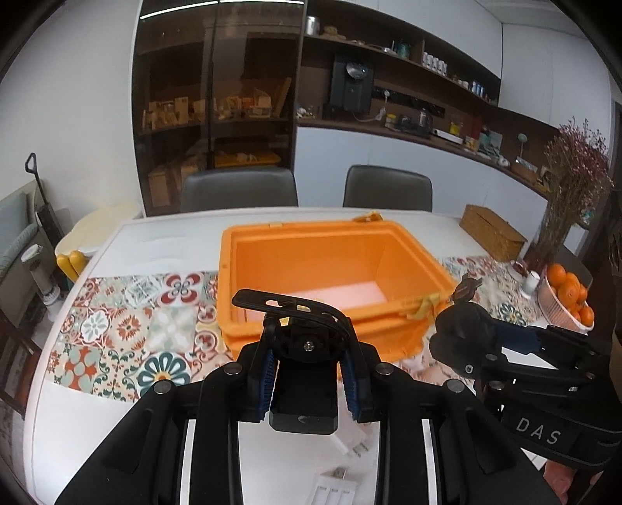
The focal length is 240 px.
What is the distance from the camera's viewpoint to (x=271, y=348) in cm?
9.0

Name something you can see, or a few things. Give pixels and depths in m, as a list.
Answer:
- white plug adapter (350, 442): 0.220 m
- open orange storage box (311, 248): 0.376 m
- wicker box (491, 232): 0.630 m

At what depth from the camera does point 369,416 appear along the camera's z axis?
65 mm

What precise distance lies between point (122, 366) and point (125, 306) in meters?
0.140

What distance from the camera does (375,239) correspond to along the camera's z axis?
1.308ft

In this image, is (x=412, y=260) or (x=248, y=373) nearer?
(x=248, y=373)

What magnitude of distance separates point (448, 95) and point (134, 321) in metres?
2.259

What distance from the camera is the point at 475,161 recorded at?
1260 millimetres

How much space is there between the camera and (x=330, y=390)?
0.087 meters

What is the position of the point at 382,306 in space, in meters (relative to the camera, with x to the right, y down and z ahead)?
(0.076, 0.044, 0.236)

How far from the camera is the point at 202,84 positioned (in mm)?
905

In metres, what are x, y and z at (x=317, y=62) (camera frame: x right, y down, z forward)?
(0.056, -1.250, 1.089)

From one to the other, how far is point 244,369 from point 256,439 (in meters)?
0.239

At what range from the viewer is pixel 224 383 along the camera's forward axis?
68 mm

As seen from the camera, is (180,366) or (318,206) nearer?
(180,366)

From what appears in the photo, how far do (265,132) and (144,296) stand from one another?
54.80 inches

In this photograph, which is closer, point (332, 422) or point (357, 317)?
point (332, 422)

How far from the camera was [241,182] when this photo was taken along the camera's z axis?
701 mm
